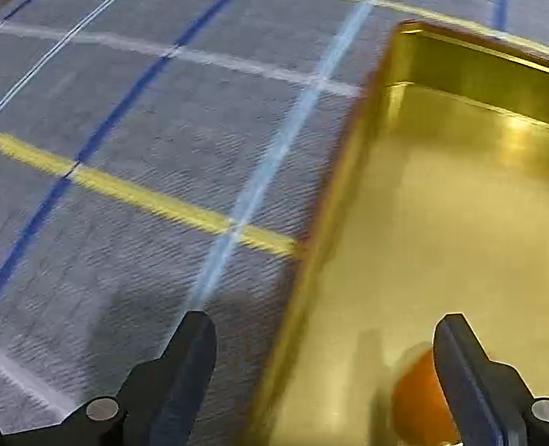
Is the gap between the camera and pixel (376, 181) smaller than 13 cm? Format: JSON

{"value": false}

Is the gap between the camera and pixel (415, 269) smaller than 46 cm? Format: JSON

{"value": true}

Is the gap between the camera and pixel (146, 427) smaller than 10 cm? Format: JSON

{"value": true}

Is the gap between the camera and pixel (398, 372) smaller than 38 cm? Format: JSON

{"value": true}

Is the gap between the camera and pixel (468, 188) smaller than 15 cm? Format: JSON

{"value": false}

